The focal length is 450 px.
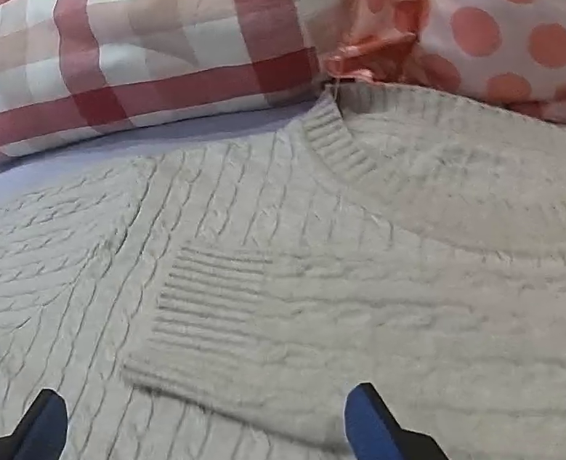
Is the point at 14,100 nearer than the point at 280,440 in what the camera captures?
No

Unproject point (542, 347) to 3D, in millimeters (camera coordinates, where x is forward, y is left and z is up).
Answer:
(149, -104, -42)

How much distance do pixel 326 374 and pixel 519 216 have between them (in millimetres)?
118

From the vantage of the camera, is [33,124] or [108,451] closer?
[108,451]

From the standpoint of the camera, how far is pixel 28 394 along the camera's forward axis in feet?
0.601

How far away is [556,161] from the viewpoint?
20.6cm

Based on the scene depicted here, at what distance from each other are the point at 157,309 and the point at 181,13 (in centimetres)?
16.7

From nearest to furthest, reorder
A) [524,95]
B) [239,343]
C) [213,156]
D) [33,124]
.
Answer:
[239,343] → [524,95] → [213,156] → [33,124]

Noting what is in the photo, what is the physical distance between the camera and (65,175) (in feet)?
0.992

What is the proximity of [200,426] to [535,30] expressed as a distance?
247 millimetres

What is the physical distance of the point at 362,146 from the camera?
0.240 meters

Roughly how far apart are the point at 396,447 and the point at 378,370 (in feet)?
0.254

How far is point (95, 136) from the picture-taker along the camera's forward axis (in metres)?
0.322

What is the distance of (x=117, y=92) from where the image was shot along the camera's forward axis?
0.902 ft

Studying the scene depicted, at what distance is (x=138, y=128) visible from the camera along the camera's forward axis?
316mm

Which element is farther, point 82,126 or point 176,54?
point 82,126

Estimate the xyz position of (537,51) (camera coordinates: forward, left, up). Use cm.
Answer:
(19.7, -13.9, 9.7)

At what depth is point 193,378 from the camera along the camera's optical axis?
0.575ft

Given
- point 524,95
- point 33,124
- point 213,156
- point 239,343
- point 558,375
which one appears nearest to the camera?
point 558,375

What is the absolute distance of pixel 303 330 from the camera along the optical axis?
180 millimetres

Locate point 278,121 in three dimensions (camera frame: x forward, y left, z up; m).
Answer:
(0.279, 0.001, 0.069)

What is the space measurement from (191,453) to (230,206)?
130 millimetres

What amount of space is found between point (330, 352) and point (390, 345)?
0.95 inches
